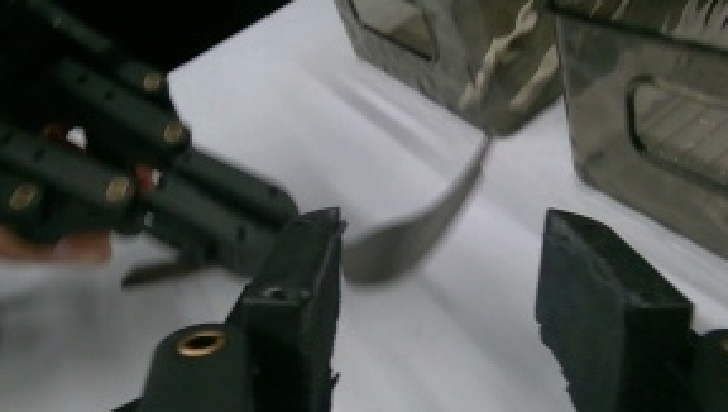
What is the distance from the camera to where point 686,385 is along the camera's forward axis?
0.064 meters

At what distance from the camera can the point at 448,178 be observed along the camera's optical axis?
0.248 metres

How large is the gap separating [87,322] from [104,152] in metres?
0.124

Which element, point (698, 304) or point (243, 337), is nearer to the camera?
point (243, 337)

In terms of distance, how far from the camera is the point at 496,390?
0.170m

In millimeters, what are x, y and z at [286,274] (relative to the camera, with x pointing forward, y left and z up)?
(77, 11, -9)

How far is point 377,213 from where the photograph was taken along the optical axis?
0.820 ft

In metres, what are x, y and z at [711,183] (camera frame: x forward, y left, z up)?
(0.156, -0.102, 0.007)

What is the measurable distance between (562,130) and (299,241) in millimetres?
186

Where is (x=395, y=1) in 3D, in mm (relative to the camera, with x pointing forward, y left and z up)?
(272, -16, 101)

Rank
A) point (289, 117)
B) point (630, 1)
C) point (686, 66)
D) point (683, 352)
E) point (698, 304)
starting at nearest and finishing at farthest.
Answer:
1. point (683, 352)
2. point (686, 66)
3. point (698, 304)
4. point (630, 1)
5. point (289, 117)

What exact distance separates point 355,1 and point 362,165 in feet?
0.319

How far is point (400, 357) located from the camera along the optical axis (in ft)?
0.632

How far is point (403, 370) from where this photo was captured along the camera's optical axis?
7.42 inches

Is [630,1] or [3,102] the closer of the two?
[3,102]

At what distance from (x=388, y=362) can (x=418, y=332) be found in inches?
0.60

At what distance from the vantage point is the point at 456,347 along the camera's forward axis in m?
0.187

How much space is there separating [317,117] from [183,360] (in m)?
0.271

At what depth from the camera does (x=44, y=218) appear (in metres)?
0.151

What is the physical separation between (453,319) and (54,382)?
184 mm

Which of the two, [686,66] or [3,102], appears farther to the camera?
[3,102]

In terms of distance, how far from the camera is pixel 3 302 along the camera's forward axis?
31.1 cm

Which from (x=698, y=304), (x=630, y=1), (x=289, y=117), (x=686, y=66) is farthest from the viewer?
(x=289, y=117)
